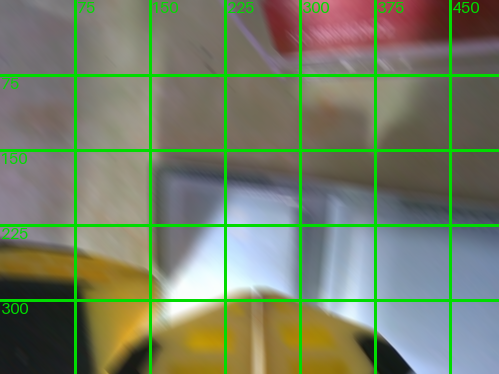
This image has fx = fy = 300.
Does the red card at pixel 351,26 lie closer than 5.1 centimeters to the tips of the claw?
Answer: no
